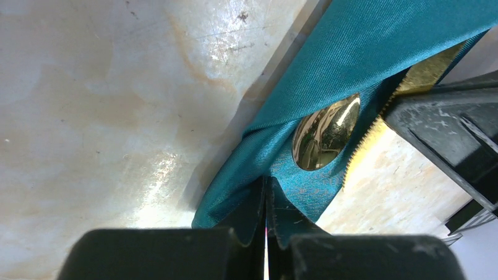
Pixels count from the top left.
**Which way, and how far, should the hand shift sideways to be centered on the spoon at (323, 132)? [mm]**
Right: 27 millimeters.

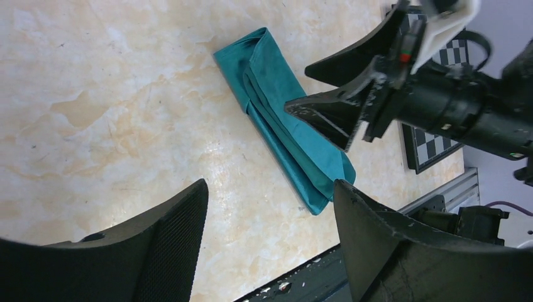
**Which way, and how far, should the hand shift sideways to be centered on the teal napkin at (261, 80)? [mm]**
Left: 11 millimeters.

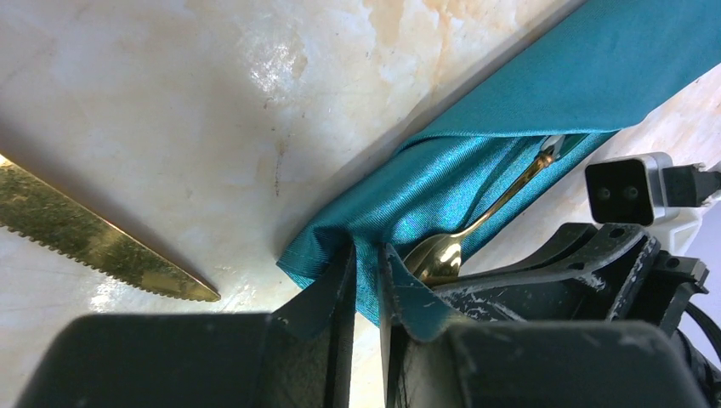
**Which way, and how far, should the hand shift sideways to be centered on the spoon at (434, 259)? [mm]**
Right: 29 millimeters.

